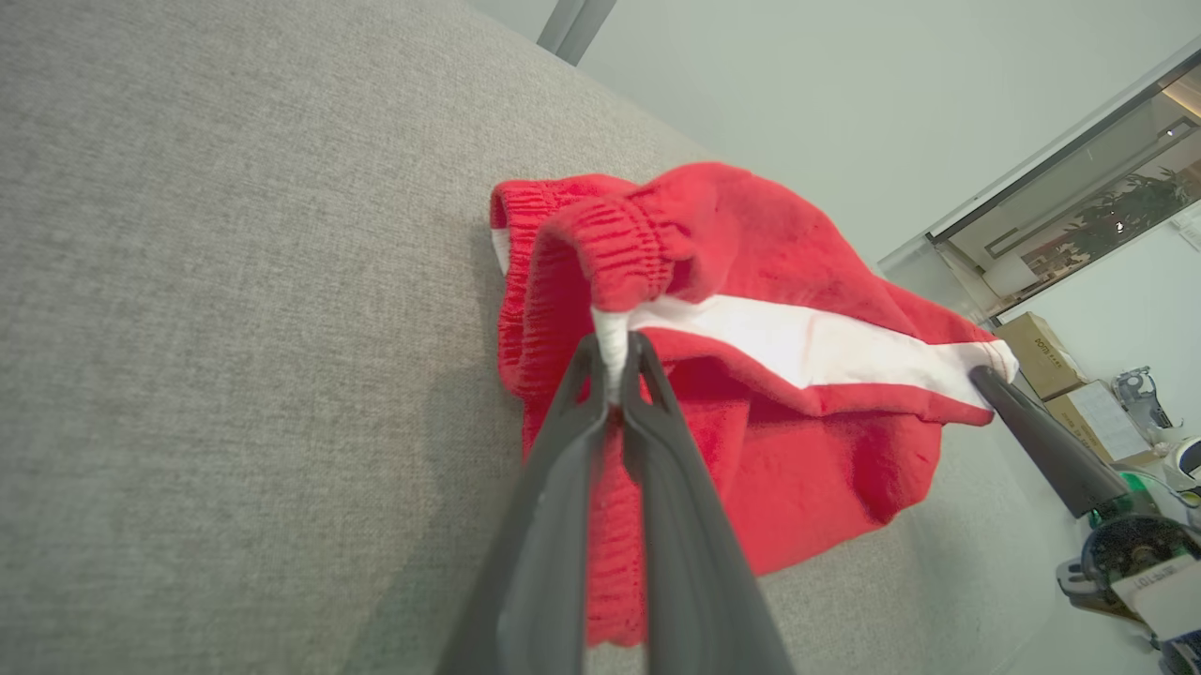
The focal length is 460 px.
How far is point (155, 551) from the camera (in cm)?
8.4
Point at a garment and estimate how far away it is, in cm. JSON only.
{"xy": [785, 427], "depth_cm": 18.3}
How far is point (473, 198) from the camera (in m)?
0.181
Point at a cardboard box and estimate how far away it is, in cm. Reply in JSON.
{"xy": [1053, 373], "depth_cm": 252.9}
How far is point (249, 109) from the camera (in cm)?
14.2
